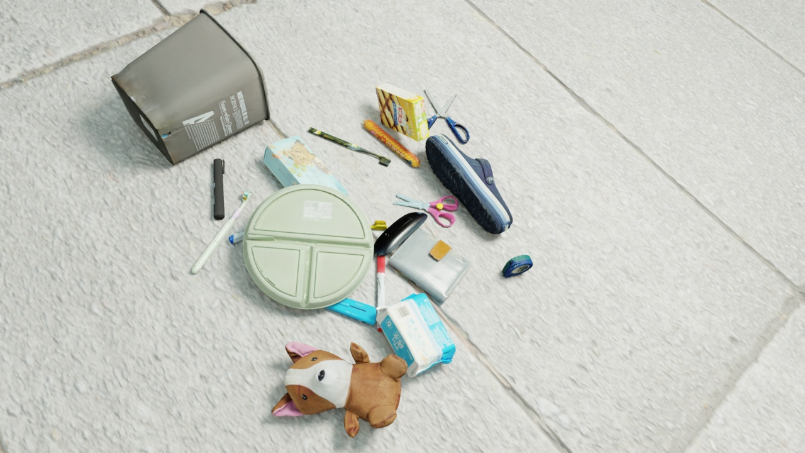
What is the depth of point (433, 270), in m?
1.074
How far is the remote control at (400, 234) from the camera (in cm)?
110.9
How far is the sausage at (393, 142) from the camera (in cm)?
122.6
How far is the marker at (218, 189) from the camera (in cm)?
110.0
